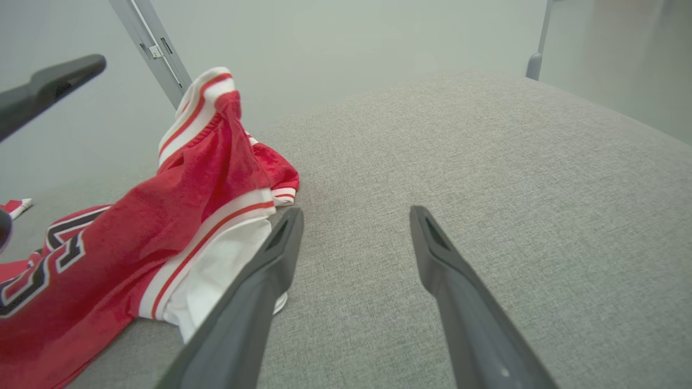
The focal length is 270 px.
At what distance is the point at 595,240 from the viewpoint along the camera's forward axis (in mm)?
172

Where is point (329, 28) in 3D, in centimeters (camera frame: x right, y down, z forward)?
(-3.6, -40.4, 64.3)

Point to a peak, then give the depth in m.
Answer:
(205, 113), 0.163 m

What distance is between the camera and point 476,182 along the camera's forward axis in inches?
8.87

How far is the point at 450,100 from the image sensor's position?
353mm

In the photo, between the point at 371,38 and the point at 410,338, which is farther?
the point at 371,38

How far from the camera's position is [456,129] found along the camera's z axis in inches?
11.41

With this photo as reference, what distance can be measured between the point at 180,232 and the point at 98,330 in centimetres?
8.6

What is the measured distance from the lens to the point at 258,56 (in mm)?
650

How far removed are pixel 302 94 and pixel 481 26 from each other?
523 mm

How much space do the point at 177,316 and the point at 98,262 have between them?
0.191ft

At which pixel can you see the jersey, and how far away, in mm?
(140,237), 165 mm

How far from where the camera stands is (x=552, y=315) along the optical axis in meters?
0.148

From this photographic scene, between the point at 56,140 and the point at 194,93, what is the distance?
0.833 metres

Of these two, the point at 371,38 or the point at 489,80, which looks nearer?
the point at 489,80

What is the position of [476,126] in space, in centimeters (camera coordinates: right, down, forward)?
(14.4, -7.3, 28.9)

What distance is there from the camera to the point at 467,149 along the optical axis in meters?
0.261

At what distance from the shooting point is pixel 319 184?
0.847 feet

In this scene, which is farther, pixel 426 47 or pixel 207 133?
pixel 426 47
